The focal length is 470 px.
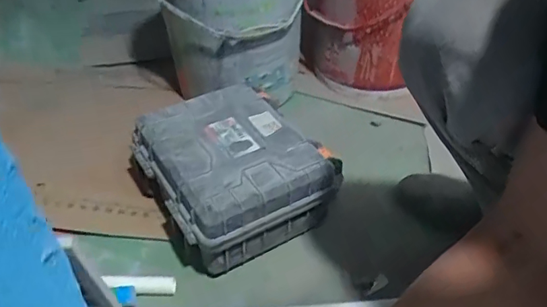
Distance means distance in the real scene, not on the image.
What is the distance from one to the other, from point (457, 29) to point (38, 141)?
1.20 meters

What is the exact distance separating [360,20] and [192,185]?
529 millimetres

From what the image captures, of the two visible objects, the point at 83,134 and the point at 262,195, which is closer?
the point at 262,195

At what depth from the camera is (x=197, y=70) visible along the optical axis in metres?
1.03

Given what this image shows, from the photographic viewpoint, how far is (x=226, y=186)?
0.68m

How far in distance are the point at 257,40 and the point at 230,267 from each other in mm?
448

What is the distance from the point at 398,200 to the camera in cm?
79.3

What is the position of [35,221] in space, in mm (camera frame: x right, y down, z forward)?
(-113, 32, 224)

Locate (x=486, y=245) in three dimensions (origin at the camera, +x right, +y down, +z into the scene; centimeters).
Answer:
(19.2, 8.3, 42.4)

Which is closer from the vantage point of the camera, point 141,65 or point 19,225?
point 19,225

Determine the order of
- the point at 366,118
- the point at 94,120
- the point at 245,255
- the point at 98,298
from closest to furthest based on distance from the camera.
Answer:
the point at 98,298 → the point at 245,255 → the point at 366,118 → the point at 94,120

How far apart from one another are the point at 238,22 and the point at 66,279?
68.1cm

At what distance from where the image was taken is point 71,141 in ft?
4.31

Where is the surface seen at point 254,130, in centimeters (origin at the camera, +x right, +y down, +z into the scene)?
(-3.1, -3.8, 78.9)

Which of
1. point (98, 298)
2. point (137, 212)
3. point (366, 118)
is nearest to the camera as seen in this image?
point (98, 298)

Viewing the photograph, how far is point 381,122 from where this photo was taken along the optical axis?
3.350 feet

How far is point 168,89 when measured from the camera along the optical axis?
3.886 ft

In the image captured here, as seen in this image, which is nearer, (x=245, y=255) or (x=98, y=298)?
(x=98, y=298)

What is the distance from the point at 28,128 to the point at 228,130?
2.374ft

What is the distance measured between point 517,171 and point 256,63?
0.65 metres

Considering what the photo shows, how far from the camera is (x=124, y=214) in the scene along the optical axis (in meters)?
0.80

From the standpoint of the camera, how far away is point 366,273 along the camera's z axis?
773 millimetres

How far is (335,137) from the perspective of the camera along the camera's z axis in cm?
105.4
